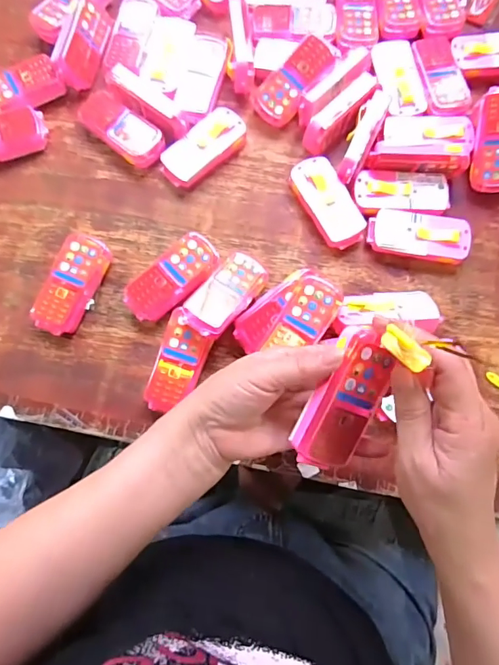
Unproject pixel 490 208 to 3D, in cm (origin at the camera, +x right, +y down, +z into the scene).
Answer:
(26.5, -13.7, 49.2)

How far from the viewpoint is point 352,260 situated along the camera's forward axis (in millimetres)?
477

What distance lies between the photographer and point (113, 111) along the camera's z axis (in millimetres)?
490

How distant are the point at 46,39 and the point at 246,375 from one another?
1.613 ft

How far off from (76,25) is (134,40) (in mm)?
62

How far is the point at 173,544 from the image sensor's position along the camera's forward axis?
399 mm

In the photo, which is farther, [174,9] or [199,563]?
[174,9]

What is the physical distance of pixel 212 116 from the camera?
1.605 ft

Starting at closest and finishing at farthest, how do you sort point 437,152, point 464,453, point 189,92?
point 464,453 < point 437,152 < point 189,92

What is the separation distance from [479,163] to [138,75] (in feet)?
1.26

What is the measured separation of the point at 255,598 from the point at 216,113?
18.45 inches

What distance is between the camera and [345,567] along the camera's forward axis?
1.463ft

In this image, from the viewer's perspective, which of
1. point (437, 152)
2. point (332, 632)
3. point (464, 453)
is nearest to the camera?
point (464, 453)

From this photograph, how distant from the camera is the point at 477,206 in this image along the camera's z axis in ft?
1.62

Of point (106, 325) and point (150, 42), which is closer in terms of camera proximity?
point (106, 325)

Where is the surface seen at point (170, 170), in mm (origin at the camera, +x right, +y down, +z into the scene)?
(-84, -173, 478)

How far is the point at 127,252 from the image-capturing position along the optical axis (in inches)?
18.91

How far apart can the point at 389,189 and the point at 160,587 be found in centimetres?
42.3

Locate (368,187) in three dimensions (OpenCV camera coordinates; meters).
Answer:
(0.126, -0.154, 0.473)

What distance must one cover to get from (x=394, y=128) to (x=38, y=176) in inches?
15.60

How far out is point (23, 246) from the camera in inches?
18.84

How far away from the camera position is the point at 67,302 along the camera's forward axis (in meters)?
0.44

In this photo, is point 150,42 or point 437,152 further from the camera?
point 150,42
